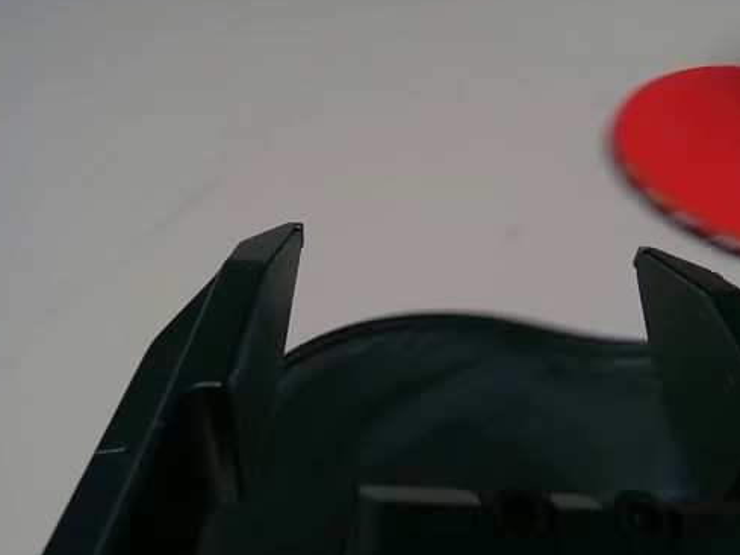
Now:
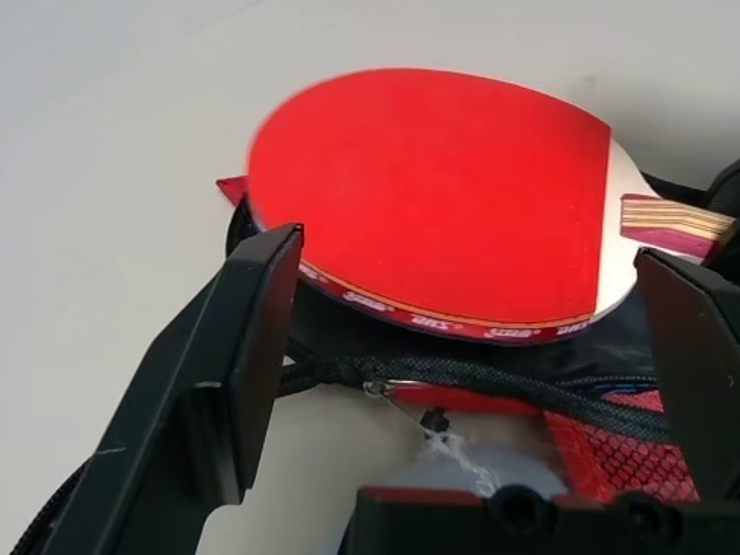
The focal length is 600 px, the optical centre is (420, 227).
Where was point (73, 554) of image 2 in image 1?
on the gripper
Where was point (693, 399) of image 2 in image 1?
on the gripper
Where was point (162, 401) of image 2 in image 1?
on the gripper
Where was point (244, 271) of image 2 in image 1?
on the gripper
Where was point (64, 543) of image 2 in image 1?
on the gripper
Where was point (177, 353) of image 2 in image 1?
on the gripper
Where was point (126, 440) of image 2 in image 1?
on the gripper
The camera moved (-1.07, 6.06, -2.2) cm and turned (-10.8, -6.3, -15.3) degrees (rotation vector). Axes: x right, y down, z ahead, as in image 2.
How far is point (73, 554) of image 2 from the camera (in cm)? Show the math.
Same point in image 1: it moves with the camera, so can't triangulate
Depth ≈ 5.7 cm
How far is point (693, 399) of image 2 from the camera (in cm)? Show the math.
Same point in image 1: it moves with the camera, so can't triangulate
Depth ≈ 10.0 cm
